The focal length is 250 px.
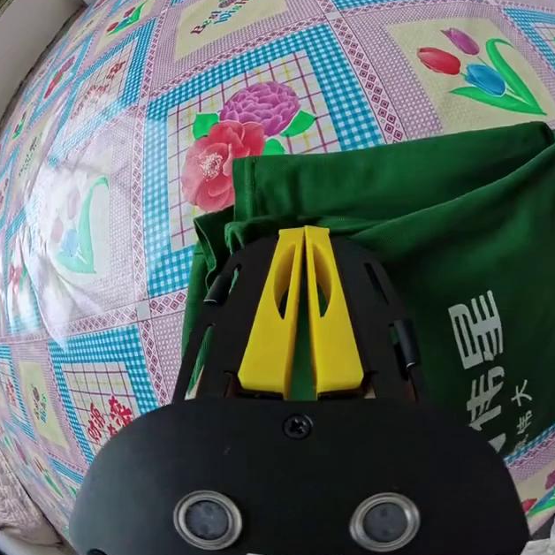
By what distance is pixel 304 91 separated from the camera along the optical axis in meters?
0.175

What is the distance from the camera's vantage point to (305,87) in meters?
0.175

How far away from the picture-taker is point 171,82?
0.220 meters

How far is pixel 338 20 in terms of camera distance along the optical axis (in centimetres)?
16.3

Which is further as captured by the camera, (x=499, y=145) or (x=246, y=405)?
(x=499, y=145)

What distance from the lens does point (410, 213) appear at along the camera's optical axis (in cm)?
13.9

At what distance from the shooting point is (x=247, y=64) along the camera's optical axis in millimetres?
192

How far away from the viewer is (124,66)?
253 millimetres

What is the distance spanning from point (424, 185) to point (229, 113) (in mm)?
182

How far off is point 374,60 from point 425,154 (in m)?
0.118

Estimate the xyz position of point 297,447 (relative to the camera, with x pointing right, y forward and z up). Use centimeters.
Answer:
(0.3, 4.9, -3.8)

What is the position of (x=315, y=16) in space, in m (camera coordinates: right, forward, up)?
(0.033, 0.170, 0.283)

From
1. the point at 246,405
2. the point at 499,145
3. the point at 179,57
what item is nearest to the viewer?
the point at 246,405

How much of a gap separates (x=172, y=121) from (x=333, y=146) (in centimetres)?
17.2

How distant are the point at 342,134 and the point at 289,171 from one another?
58 millimetres

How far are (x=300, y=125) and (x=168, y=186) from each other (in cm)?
13.3

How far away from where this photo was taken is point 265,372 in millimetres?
70

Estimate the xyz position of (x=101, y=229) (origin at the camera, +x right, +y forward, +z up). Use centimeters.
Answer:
(-19.9, 23.8, 4.5)

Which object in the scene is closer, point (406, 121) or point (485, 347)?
point (485, 347)

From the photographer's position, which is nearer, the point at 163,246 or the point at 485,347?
the point at 485,347

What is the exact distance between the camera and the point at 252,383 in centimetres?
6.9

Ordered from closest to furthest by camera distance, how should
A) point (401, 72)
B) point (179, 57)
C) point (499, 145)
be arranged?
point (499, 145), point (401, 72), point (179, 57)

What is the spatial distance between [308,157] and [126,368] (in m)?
0.259
